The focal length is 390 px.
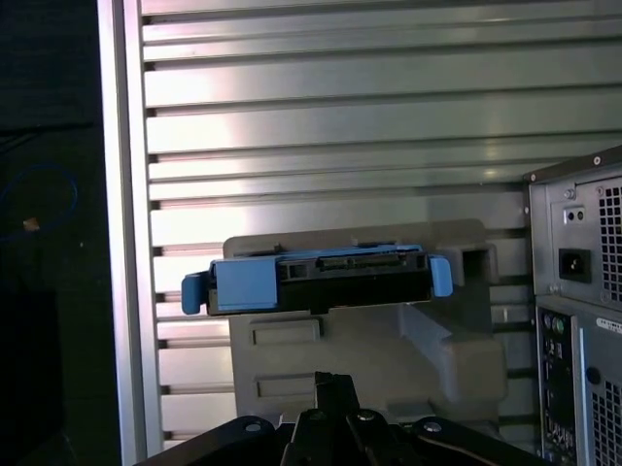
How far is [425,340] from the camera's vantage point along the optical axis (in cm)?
24.0

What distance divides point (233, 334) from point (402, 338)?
0.14m

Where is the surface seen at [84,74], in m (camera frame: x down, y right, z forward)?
(-0.499, -0.692, 1.158)

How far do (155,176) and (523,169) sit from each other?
1.030ft

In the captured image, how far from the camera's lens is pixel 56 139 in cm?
116.4

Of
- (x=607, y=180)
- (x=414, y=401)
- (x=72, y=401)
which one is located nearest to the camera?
(x=607, y=180)

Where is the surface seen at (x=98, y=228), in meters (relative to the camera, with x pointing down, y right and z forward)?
(-0.028, -0.646, 1.159)

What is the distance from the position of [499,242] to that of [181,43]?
1.053ft

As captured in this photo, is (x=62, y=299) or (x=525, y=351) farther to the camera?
(x=62, y=299)

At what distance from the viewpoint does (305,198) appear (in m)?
0.33

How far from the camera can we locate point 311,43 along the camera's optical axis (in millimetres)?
327

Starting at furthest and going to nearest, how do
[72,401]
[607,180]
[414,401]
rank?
[72,401], [414,401], [607,180]

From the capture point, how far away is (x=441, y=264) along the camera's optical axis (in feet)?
0.52

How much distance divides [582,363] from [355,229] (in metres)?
0.19

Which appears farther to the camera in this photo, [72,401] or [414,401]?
[72,401]

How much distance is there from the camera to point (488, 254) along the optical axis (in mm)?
281

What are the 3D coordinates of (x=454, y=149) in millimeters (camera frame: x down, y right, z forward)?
(-75, 121, 325)

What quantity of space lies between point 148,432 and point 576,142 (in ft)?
1.46

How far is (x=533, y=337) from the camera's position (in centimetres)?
32.2

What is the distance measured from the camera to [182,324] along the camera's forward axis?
1.076ft

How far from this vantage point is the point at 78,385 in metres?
1.16

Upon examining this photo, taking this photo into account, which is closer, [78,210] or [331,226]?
[331,226]

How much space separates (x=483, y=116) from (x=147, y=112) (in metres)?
0.29
